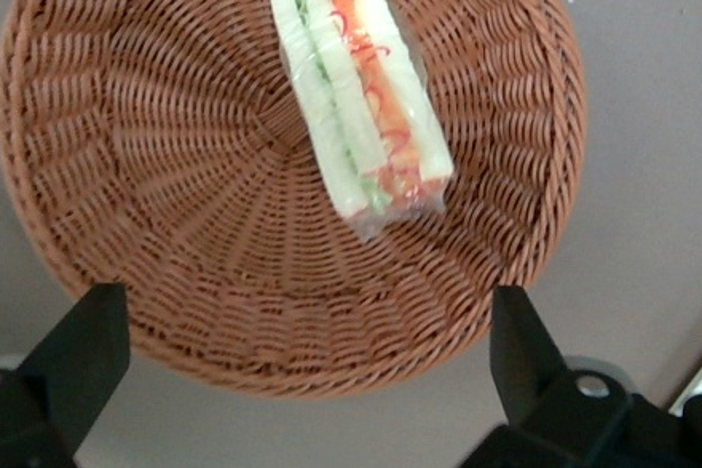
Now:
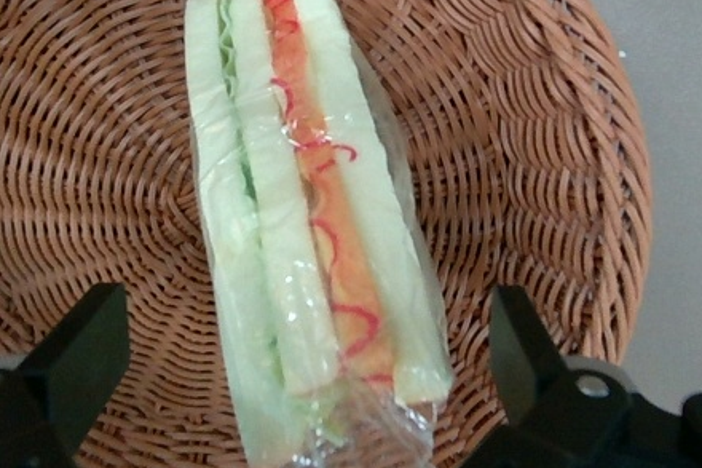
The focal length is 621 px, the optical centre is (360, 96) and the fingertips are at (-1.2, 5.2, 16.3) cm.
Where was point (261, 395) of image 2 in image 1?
[343, 177]
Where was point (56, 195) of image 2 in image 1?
[171, 117]
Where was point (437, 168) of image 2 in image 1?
[442, 84]
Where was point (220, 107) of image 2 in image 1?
[300, 31]
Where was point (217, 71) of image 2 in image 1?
[294, 11]
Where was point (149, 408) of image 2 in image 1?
[237, 277]
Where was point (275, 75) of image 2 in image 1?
[334, 9]
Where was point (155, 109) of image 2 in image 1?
[242, 50]
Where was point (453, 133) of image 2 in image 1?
[452, 58]
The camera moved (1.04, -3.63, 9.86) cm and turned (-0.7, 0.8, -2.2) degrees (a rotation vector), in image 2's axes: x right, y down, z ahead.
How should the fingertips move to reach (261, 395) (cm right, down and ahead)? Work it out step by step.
Match in image 1: (343, 177)
Lens distortion: small
With the camera's turn undone = (343, 177) rotated by (0.7, -0.8, 2.2) degrees = (331, 168)
Shift in y = 168 − 395 = -227 px
Pixels from centre = 168 − 96 = 72 px
Depth = (focal length × move down − pixels from centre × move ahead) / shift = (621 × (-3.63) − 72 × 9.86) / (-227) = (-2254.23 − 709.92) / (-227) = -2964.15 / (-227) = 13.1 cm
Right of the camera = (x − centre x) × depth / focal length = (261 − 360) × 13.1 / 621 = -2.1 cm
Down from the camera = (y − centre y) × depth / focal length = (395 − 96) × 13.1 / 621 = 6.3 cm
From the fingertips = (right, down, depth) − fingertips = (-2.1, 6.3, 13.1) − (-1.2, 5.2, 16.3) = (-0.9, 1.1, -3.2) cm
Between the fingers? maybe
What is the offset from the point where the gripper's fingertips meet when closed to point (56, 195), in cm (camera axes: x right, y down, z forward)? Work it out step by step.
Match in image 1: (171, 117)
Lens distortion: small
With the camera's turn undone = (171, 117) rotated by (0.7, -0.8, 2.2) degrees = (161, 102)
Shift in x = 161 − 56 = 105 px
Pixels from centre = 161 − 360 = -199 px
Depth = (focal length × move right − pixels from centre × move ahead) / shift = (621 × 1.04 − (-199) × 9.86) / 105 = (645.84 − (-1962.14)) / 105 = 2607.98 / 105 = 24.8 cm
Right of the camera = (x − centre x) × depth / focal length = (56 − 360) × 24.8 / 621 = -12.1 cm
Down from the camera = (y − centre y) × depth / focal length = (195 − 96) × 24.8 / 621 = 4.0 cm
From the fingertips = (right, down, depth) − fingertips = (-12.1, 4.0, 24.8) − (-1.2, 5.2, 16.3) = (-10.9, -1.2, 8.5) cm
Between the fingers? no
